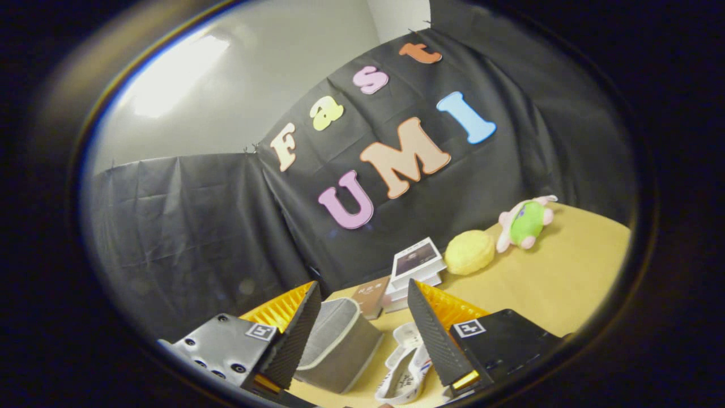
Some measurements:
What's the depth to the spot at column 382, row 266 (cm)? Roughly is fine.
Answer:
105 cm.
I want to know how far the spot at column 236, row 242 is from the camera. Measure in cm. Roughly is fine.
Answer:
90 cm.
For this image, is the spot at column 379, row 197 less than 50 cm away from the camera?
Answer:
No.
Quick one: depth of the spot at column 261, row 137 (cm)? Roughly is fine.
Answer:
145 cm.
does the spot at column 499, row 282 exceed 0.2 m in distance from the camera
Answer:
Yes.
